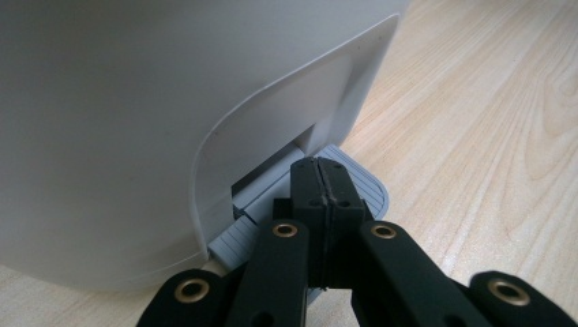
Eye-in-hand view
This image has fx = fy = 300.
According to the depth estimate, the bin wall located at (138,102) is four centimetres from the camera.
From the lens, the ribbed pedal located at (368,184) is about eleven centimetres away.
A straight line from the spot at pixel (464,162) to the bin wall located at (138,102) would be sixteen centimetres long.
